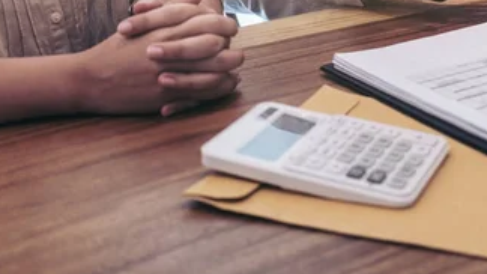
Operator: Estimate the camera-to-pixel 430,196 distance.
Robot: About 70 centimeters
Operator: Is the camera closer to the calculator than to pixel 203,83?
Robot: Yes
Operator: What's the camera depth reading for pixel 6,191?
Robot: About 73 centimeters
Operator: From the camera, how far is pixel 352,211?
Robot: About 69 centimeters
